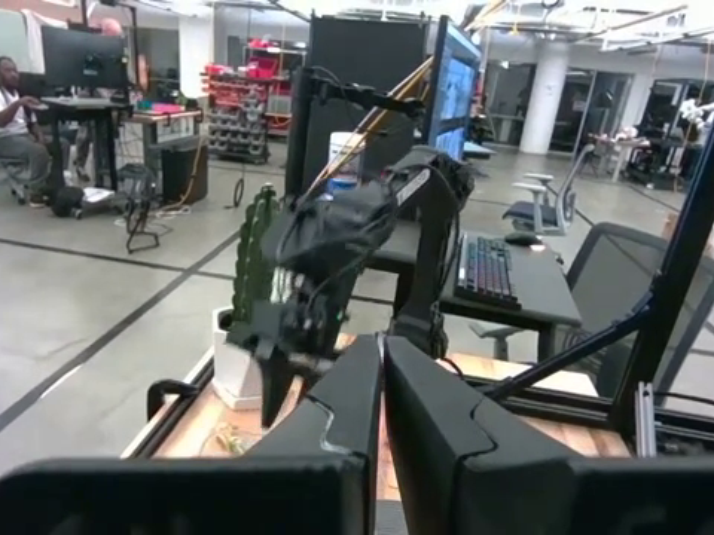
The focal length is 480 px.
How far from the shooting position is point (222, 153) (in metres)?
5.259

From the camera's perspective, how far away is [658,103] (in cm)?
478.9

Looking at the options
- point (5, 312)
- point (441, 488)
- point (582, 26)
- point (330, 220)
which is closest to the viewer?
point (441, 488)

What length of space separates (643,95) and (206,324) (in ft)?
15.118

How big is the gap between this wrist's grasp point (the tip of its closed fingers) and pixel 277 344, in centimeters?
39.7

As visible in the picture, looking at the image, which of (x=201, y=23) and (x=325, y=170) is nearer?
(x=325, y=170)

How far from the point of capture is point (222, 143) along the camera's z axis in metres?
5.210

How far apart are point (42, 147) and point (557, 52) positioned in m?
4.760

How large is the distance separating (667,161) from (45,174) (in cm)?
590.6

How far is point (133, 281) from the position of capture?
3091 millimetres

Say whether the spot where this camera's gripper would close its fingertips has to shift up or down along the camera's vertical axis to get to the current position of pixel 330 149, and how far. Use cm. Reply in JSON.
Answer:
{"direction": "up", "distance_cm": 41.0}

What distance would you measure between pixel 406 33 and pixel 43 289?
2.684 m

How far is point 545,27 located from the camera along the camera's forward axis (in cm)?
457.0

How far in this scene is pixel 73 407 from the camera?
1977 millimetres

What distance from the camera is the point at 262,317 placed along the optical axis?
51.6cm

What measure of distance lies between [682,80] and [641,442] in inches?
201.78

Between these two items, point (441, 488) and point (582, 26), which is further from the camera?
point (582, 26)

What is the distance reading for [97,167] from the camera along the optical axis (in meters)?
4.236

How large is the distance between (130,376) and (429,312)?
1909 millimetres

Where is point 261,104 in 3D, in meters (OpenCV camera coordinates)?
(-1.007, -1.696, 4.995)

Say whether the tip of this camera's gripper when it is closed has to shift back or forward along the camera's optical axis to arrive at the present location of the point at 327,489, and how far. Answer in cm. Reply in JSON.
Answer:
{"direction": "back", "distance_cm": 7.5}

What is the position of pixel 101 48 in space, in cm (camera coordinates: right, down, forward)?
(-215.6, -185.1, 396.4)

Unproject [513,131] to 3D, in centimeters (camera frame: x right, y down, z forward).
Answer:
(160.6, -139.9, 502.7)

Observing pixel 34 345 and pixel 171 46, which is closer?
pixel 34 345

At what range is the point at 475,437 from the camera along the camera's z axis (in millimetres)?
63

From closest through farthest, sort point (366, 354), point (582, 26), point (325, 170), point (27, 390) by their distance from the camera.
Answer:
point (366, 354), point (325, 170), point (27, 390), point (582, 26)

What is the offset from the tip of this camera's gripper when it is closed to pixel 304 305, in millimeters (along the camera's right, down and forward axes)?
(-59, 18, 373)
